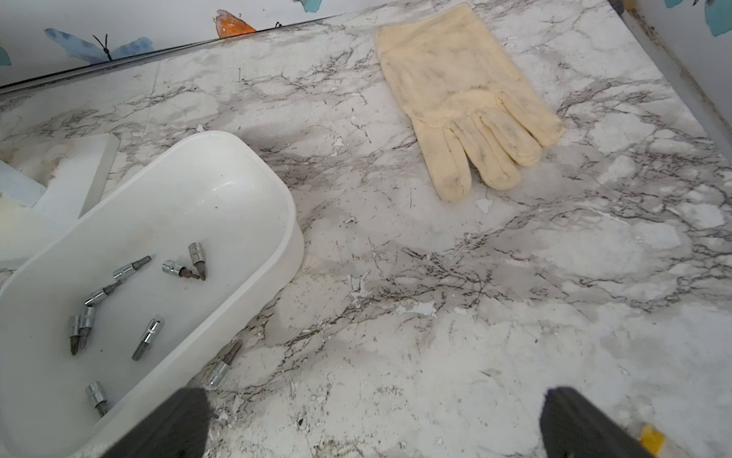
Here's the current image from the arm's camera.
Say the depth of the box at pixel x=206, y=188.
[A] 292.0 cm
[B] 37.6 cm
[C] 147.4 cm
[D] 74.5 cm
B

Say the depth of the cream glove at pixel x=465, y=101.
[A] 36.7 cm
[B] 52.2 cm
A

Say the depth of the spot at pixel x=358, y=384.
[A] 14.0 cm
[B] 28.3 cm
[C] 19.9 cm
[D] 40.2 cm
B

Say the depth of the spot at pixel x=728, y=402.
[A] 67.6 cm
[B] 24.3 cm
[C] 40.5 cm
B

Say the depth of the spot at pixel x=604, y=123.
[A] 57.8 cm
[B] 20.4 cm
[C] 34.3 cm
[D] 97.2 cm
C

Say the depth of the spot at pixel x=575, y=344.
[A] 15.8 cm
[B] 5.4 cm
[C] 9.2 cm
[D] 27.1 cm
D

